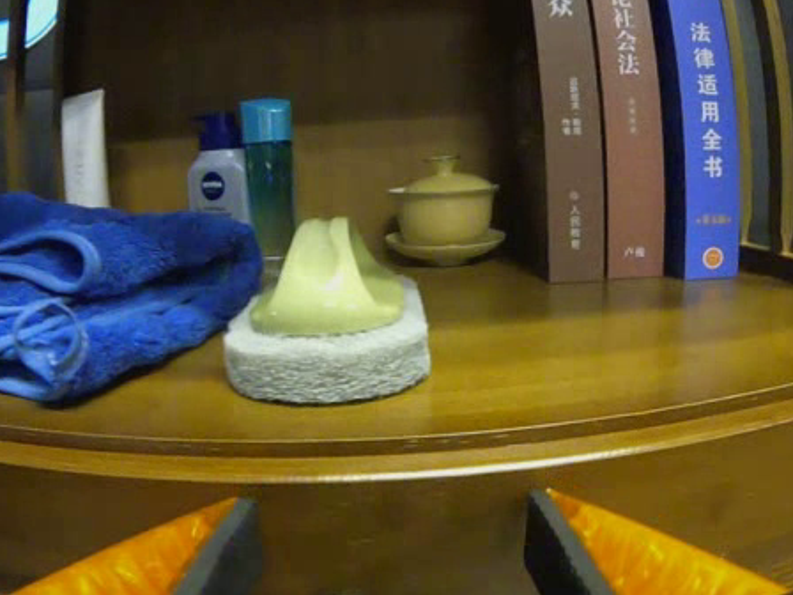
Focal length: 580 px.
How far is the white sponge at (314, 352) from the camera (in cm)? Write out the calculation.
Physical size ≈ 7.0 cm
Endpoints: (227, 369), (427, 331)
Size in pixels = √((427 - 227)² + (369 - 331)²) = 204 px
Distance = focal length · physical size / size in pixels = 580 · 7.0 / 204 = 19.9 cm
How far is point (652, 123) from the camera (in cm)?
32.1
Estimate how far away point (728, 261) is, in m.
0.320
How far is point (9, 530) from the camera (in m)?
0.142
